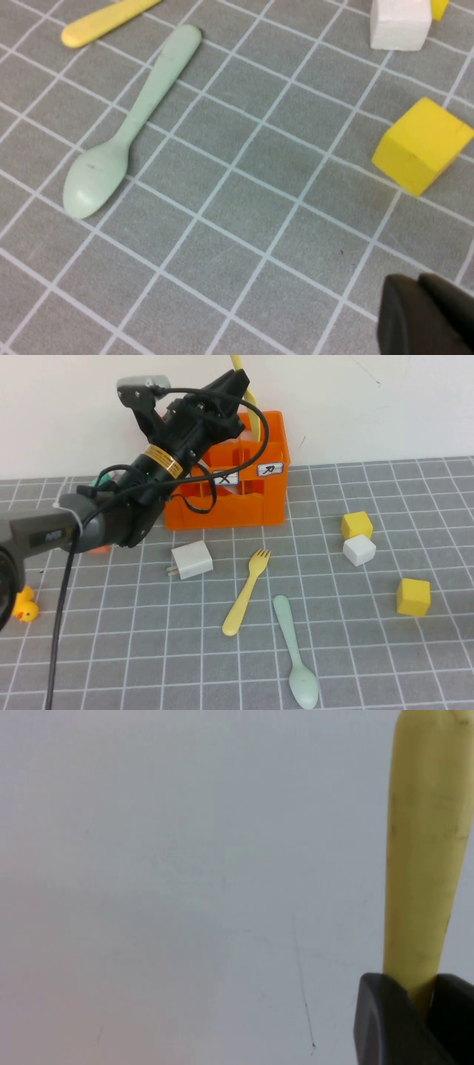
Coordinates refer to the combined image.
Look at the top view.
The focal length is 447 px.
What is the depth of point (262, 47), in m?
0.327
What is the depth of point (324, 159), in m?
0.286
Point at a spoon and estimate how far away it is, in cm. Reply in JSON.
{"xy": [129, 125], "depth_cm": 29.7}
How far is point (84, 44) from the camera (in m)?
0.330
